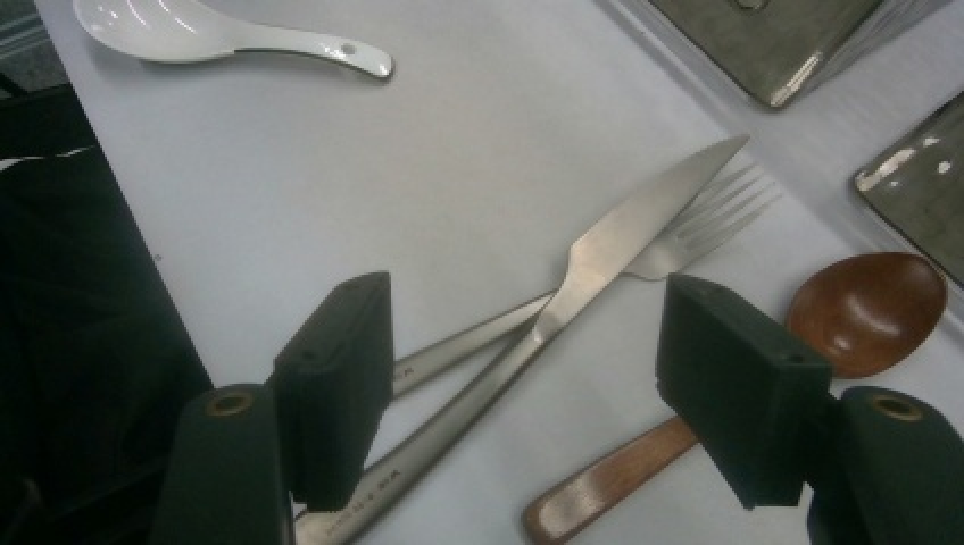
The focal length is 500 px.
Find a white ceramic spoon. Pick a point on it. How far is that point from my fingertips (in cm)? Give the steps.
Where the fingertips would meet: pixel (520, 310), depth ≈ 11.2 cm
White ceramic spoon: pixel (194, 28), depth ≈ 22.3 cm
Forward = object depth − fingertip depth = 22.3 − 11.2 = 11.1 cm
Right of the fingertips ≈ -13.9 cm
Down from the fingertips ≈ -12.0 cm
Total distance = √(forward² + right² + down²) = √(11.1² + (-13.9)² + (-12.0)²) = 21.5 cm
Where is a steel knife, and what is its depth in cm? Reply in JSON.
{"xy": [635, 223], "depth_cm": 19.5}
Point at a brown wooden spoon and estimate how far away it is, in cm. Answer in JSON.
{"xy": [869, 307], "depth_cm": 18.3}
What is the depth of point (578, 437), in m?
0.18
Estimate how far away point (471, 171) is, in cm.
21.4
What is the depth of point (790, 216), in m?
0.21
